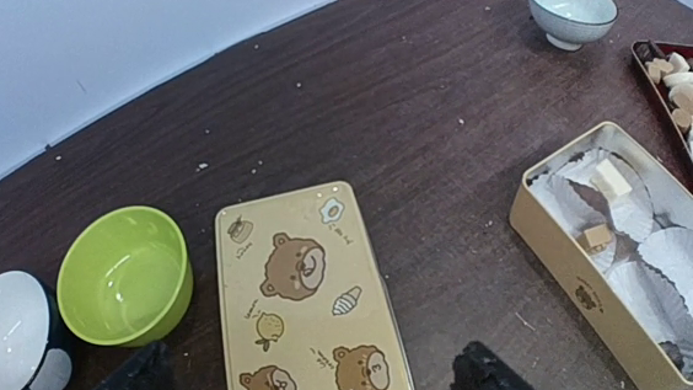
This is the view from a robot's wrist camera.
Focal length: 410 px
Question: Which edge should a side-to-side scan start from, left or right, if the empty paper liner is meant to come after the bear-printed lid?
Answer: left

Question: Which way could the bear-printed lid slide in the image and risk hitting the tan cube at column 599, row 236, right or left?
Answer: right

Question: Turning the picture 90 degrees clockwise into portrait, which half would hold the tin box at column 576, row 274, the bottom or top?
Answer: bottom

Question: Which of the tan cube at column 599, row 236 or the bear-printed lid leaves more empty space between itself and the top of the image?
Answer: the bear-printed lid

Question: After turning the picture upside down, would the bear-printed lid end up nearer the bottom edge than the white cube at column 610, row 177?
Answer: no

